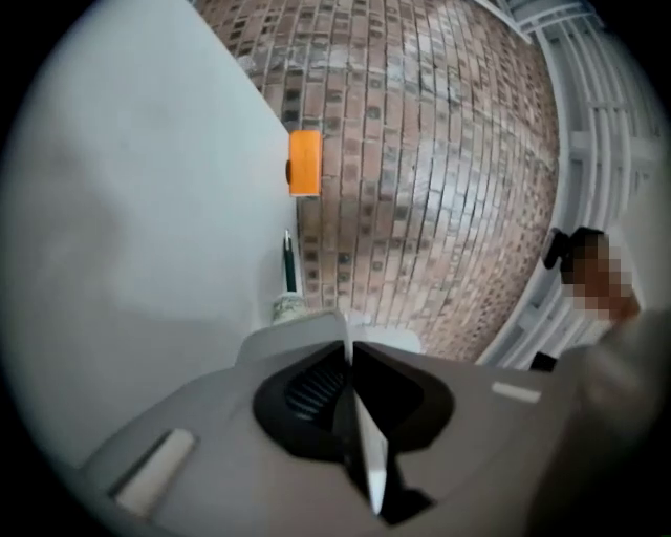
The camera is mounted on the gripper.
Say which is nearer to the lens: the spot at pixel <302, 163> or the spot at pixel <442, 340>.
spot at pixel <302, 163>
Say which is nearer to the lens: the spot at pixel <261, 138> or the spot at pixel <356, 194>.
spot at pixel <261, 138>
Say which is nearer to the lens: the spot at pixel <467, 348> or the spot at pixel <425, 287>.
spot at pixel <425, 287>
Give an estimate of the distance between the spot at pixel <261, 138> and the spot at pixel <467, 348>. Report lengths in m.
1.655
